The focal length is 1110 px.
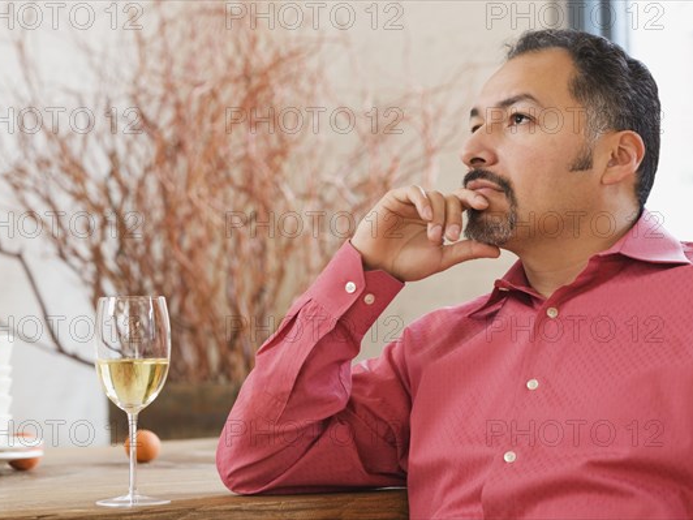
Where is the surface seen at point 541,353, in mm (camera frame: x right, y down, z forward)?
(258, 124, 1469)

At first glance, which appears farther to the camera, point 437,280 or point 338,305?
point 437,280

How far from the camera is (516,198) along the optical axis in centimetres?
158

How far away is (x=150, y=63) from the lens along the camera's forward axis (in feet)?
11.3

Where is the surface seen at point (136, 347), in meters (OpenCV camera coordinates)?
(-0.26, 0.11, 1.39)

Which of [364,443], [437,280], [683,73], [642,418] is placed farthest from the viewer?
[437,280]

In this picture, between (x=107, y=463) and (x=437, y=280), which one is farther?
(x=437, y=280)

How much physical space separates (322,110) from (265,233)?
1.99 feet

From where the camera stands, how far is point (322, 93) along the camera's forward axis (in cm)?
328

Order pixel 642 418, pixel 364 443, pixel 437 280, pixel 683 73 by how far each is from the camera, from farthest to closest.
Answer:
pixel 437 280, pixel 683 73, pixel 364 443, pixel 642 418

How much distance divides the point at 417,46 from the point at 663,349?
6.67ft

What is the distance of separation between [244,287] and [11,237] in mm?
832

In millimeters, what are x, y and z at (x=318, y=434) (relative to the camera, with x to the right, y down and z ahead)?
(-40, 248, 1575)

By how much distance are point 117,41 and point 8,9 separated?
0.36 meters

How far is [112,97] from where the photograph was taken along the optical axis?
10.6 ft

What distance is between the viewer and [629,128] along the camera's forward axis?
165 cm

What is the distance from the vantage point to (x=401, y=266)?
1610 mm

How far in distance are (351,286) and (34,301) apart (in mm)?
1921

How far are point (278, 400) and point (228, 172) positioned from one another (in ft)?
4.48

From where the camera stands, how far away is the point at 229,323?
271 cm

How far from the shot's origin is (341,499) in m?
1.44

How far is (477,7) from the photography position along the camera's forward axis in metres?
3.12

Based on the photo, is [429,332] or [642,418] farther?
[429,332]
